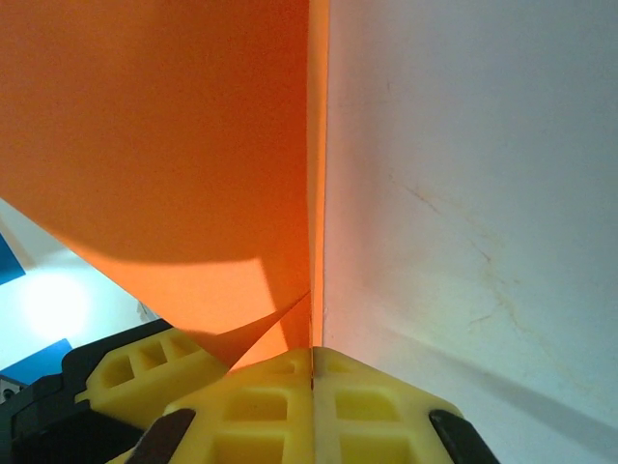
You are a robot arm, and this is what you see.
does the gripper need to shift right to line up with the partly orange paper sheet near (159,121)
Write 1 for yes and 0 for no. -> 0
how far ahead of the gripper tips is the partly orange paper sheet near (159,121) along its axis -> 2.8 cm
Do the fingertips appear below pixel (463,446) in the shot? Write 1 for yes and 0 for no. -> 0
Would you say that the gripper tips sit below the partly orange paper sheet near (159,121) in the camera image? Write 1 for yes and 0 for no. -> 1
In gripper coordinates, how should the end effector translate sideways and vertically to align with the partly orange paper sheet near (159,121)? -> 3.9 cm to the left / 5.4 cm up
